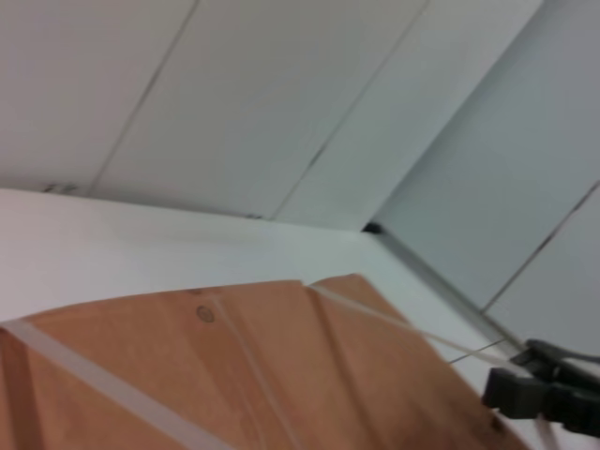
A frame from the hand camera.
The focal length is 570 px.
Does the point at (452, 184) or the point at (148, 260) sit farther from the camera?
The point at (452, 184).
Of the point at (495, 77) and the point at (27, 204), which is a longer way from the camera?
The point at (495, 77).
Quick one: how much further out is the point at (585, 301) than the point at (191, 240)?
Approx. 314 mm.
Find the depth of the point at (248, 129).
Approx. 933 mm.
